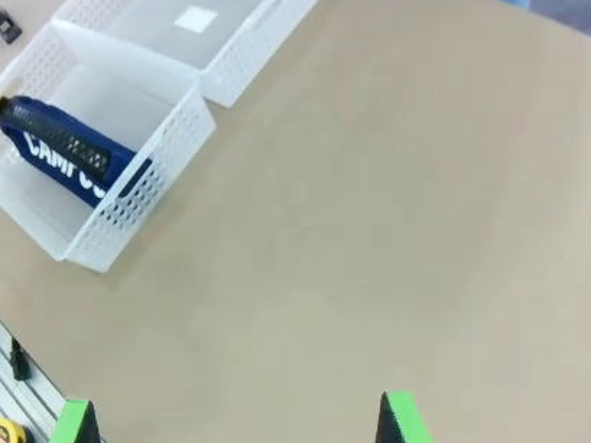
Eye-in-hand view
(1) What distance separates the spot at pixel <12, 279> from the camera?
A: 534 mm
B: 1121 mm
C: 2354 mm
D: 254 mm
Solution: A
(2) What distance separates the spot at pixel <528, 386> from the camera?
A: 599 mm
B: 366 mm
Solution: B
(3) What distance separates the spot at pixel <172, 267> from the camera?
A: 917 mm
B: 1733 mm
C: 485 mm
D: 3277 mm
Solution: C
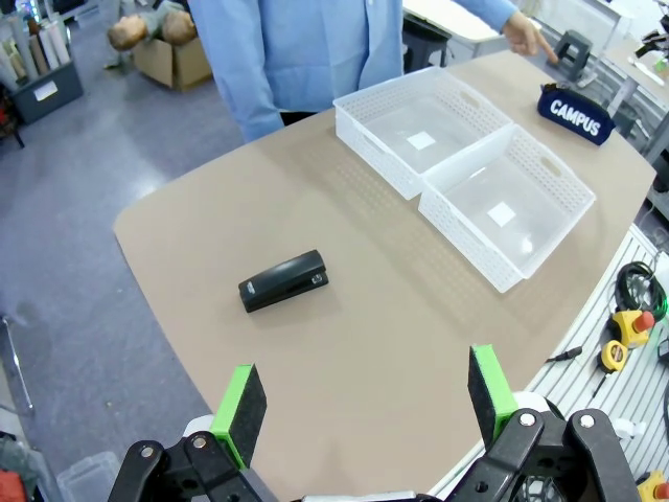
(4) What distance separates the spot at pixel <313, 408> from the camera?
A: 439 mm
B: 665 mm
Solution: A
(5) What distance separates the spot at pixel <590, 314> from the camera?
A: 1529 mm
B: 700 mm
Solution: B
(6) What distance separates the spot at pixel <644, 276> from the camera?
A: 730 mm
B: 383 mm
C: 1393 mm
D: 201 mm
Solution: A
